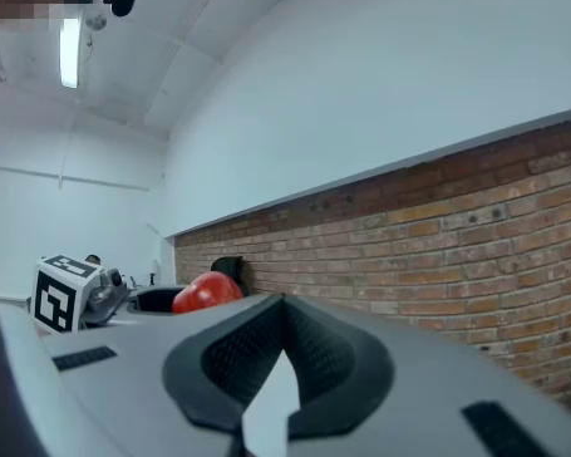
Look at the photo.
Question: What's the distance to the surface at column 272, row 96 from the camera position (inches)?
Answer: 35.2 inches.

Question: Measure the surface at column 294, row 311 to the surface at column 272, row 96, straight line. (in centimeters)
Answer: 110.8 centimeters.

